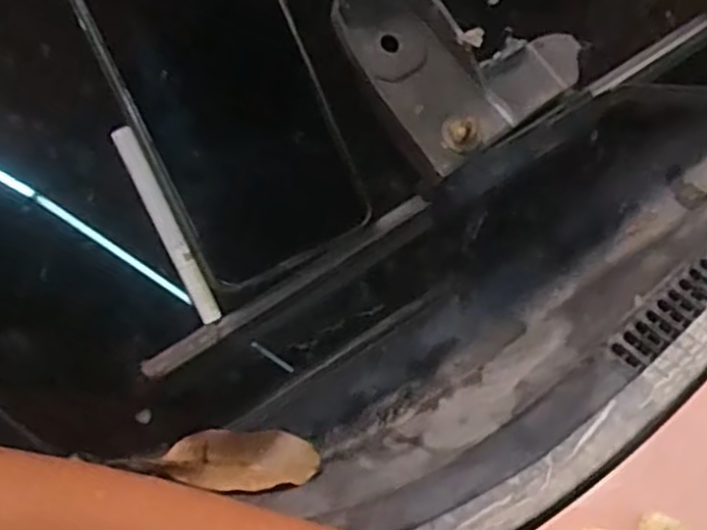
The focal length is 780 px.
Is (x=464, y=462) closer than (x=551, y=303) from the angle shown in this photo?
Yes

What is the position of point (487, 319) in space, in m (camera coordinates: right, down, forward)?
(0.064, 0.026, 0.369)

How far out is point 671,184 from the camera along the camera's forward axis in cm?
41.7

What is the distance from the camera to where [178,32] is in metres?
0.309

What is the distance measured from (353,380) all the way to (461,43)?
155 mm

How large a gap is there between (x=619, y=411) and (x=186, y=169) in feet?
0.692

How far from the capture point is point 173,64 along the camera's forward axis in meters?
0.306

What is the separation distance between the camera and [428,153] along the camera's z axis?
1.080 feet

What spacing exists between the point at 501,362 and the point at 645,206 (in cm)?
12.5

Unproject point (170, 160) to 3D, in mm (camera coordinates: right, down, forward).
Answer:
(-72, -41, 309)

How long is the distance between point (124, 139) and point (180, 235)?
42mm

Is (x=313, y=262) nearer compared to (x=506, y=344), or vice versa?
(x=313, y=262)

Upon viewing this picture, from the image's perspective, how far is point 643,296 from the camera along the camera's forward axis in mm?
360

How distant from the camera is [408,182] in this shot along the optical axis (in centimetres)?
34.9

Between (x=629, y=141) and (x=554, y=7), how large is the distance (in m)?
0.080

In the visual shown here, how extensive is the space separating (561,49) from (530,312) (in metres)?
0.126

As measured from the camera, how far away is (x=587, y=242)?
0.393 meters

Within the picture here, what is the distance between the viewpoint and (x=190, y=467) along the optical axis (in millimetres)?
312

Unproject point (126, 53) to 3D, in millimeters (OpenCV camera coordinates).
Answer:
(-87, -81, 303)

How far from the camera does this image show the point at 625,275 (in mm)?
378

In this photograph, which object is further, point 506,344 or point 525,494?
point 506,344
